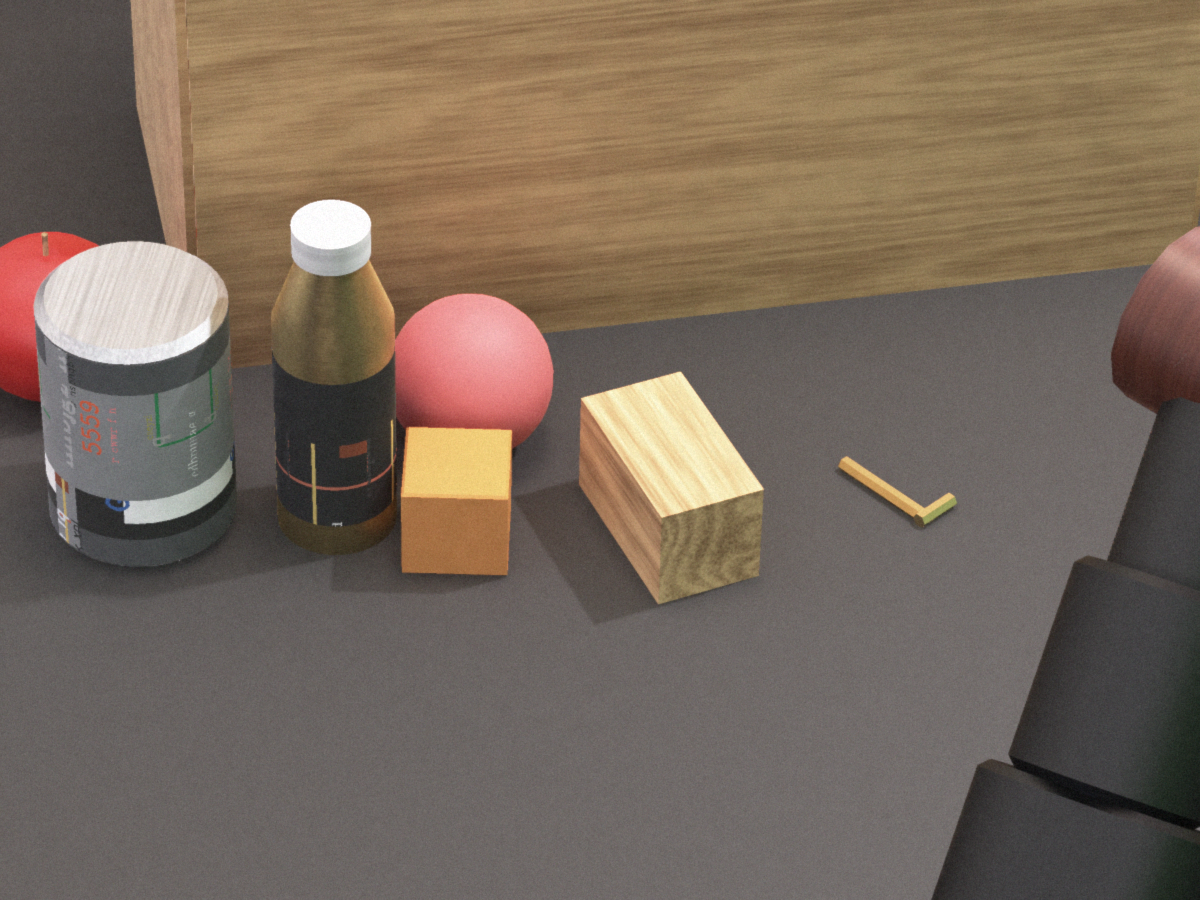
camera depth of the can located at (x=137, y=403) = 1.72 metres.
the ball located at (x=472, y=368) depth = 1.79 metres.
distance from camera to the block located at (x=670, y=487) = 1.76 metres.
